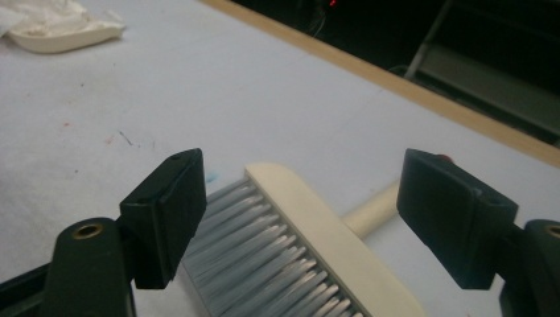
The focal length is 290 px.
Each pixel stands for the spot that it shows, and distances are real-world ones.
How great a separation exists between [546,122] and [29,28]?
176.8cm

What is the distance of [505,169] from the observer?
0.302 metres

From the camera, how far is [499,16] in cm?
120.1

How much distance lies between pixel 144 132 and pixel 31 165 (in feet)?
0.271

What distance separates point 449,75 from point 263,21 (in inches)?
50.81

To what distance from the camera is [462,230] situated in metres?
0.071

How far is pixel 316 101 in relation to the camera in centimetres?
33.6

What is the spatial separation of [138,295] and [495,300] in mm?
232

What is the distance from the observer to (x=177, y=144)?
9.86 inches

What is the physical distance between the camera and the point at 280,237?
180 millimetres

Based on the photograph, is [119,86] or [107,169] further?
[119,86]

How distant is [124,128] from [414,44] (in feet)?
5.204

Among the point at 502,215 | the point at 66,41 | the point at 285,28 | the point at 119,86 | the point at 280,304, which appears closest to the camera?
the point at 502,215

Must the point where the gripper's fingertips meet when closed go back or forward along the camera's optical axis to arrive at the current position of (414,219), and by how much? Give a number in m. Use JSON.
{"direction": "back", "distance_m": 0.024}

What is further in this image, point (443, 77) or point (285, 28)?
point (443, 77)

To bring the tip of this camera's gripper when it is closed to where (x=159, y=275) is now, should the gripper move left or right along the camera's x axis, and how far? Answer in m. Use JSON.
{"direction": "left", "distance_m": 0.037}

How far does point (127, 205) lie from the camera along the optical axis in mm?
65

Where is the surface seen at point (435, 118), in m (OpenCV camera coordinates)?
(0.192, -0.049, 0.353)

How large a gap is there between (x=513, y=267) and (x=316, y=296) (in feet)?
0.373

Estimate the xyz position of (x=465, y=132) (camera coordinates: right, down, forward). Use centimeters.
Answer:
(22.2, -3.0, 34.0)

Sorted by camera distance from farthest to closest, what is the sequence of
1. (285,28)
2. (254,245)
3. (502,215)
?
1. (285,28)
2. (254,245)
3. (502,215)

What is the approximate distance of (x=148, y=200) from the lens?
2.60 inches

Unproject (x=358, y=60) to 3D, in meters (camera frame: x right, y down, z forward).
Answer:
(0.132, -0.164, 0.479)

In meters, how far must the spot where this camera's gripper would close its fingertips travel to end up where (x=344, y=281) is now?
0.086

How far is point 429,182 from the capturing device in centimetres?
8.2

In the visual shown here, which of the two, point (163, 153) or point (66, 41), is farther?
point (66, 41)

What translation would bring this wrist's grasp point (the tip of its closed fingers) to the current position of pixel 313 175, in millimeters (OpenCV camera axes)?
(21, 8, 139)
